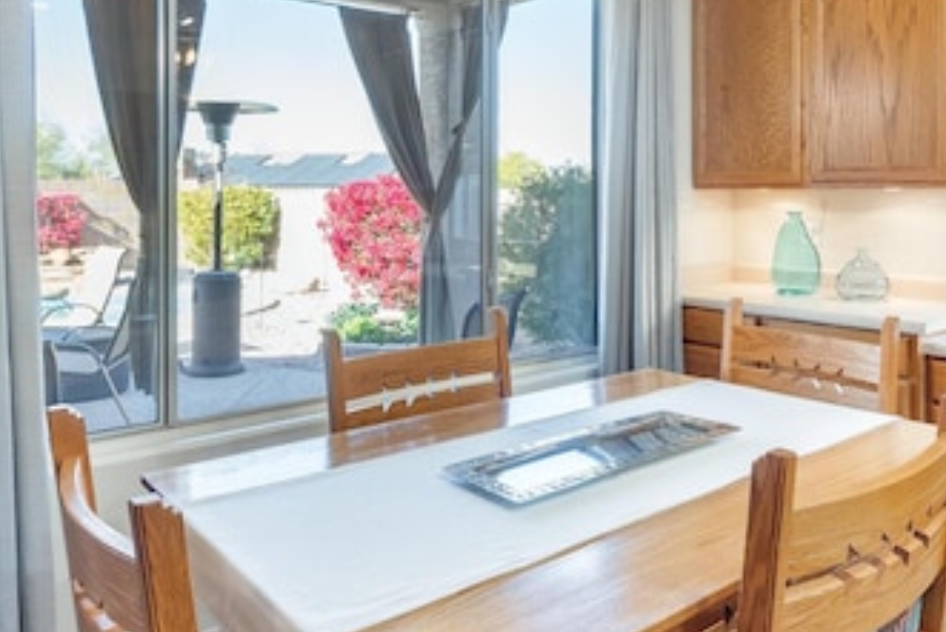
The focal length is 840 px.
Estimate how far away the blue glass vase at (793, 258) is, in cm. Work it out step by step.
Opposite edges: (795, 210), (795, 296)
True size ~ 37.1 cm
Apparent size = 296 - 210 = 86 px
Distance = focal length * true size / apparent size = 840 * 37.1 / 86 = 362.4 cm
